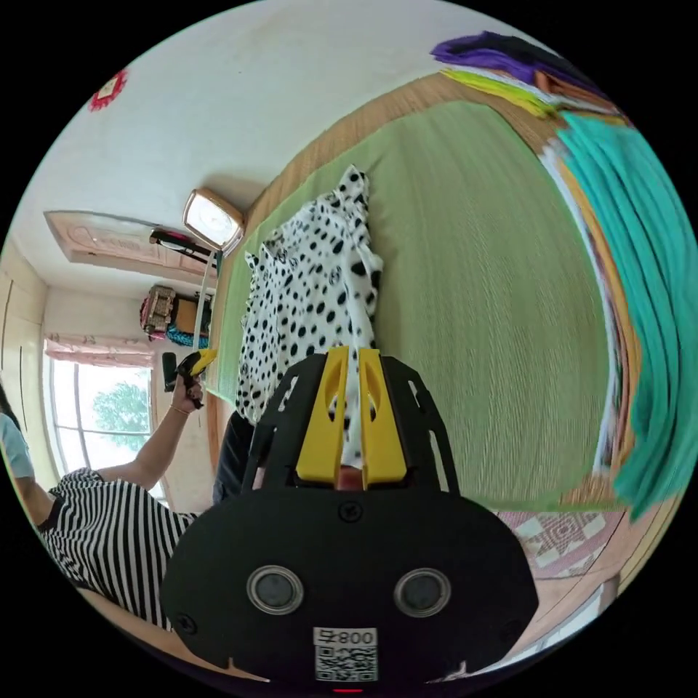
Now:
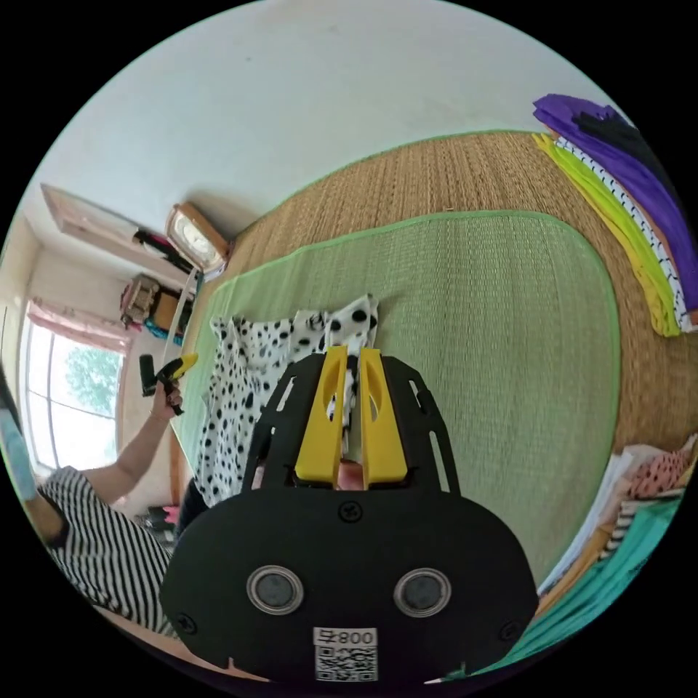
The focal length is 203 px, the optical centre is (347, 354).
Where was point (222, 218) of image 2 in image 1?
[235, 195]
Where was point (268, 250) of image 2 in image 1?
[284, 195]
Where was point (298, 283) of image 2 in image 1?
[315, 191]
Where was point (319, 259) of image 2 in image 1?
[328, 172]
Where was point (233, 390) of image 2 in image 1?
[270, 291]
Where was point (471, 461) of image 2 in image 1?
[466, 197]
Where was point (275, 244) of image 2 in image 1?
[288, 189]
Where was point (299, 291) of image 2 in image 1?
[318, 194]
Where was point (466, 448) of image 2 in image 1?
[458, 193]
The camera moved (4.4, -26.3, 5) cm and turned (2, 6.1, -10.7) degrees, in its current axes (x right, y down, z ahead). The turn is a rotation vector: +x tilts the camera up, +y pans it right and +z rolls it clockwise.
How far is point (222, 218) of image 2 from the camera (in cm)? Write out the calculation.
In image 1: (235, 195)
Lens distortion: too large to triangulate
Depth by eye ≈ 59.9 cm
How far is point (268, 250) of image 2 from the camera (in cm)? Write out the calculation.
In image 1: (284, 195)
Lens distortion: too large to triangulate
Depth by eye ≈ 47.9 cm
